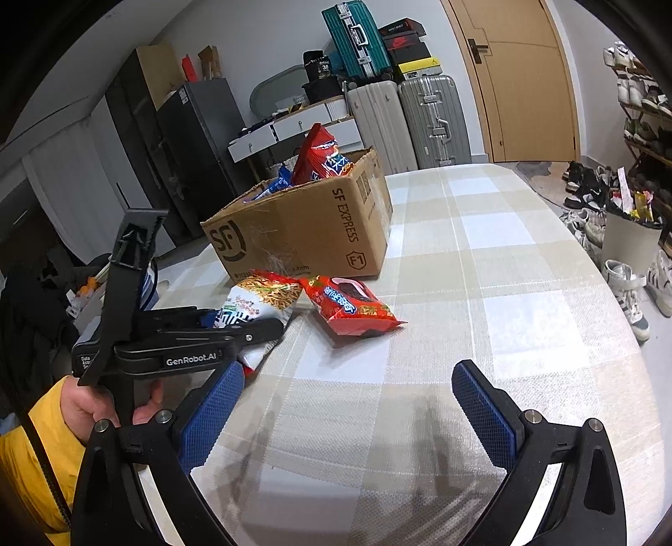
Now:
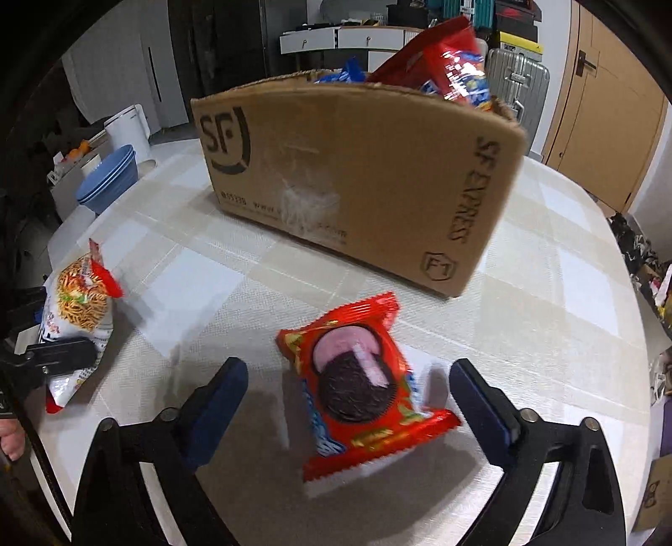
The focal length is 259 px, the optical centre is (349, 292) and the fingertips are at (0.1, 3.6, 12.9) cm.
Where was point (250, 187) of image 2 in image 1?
[250, 264]
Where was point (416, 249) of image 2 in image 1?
[341, 257]
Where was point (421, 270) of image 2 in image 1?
[350, 267]
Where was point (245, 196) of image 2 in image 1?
[249, 270]
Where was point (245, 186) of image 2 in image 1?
[247, 265]
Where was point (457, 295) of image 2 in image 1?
[379, 272]
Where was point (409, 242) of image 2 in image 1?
[336, 255]
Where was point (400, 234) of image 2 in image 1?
[330, 253]
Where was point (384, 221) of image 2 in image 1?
[320, 250]
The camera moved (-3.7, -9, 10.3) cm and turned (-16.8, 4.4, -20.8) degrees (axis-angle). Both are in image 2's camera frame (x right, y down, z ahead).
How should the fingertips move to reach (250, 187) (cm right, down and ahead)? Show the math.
Match in image 1: (250, 264)
Lens distortion: too large to triangulate
Depth by eye ≈ 17.1 cm
Right of the camera ≈ -7.4 cm
Down from the camera ≈ -7.7 cm
From the fingertips = (right, down, depth) - fingertips = (-7.4, -7.7, 17.1) - (0.1, 3.6, 12.9) = (-7.5, -11.3, 4.2) cm
Would the fingertips close on that exact spot? no
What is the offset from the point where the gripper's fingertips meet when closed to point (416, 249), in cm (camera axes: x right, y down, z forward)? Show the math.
Match in image 1: (341, 257)
Lens distortion: small
Corrected for the turn = (341, 257) rotated by (16.8, -4.4, 20.8) degrees = (348, 171)
Shift in y = 171 - 249 = -78 px
Pixels from centre = 171 - 292 = -121 px
Depth = (focal length × move down - pixels from centre × move ahead) / shift = (259 × (-9) - (-121) × 10.3) / (-78) = (-2331 - (-1246.3)) / (-78) = -1084.7 / (-78) = 13.9 cm
Right of the camera = (x - centre x) × depth / focal length = (416 - 349) × 13.9 / 259 = 3.6 cm
Down from the camera = (y - centre y) × depth / focal length = (249 - 292) × 13.9 / 259 = -2.3 cm
From the fingertips = (right, down, depth) - fingertips = (3.6, -2.3, 13.9) - (0.1, 3.6, 12.9) = (3.5, -5.9, 1.0) cm
Would the fingertips close on that exact spot? no
